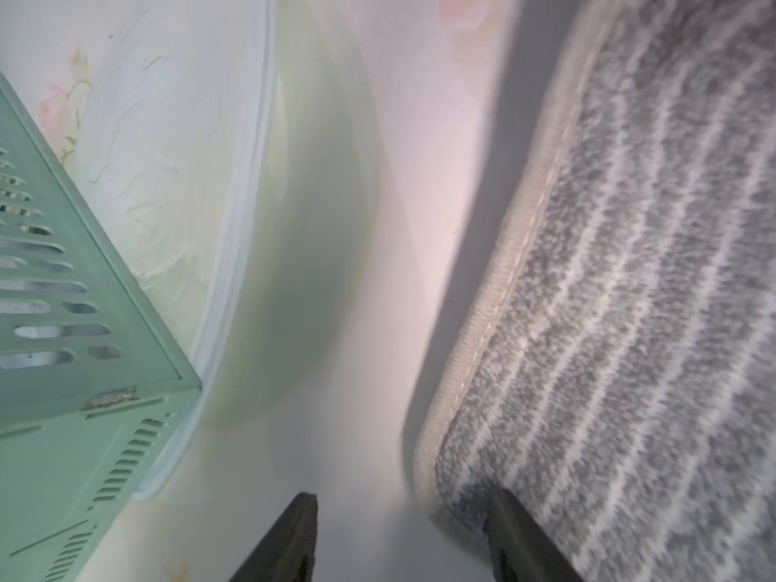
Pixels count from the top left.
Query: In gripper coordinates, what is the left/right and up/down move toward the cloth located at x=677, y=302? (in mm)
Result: 65 mm right; 53 mm up
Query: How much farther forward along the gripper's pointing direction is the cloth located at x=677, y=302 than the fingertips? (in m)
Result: 0.007 m
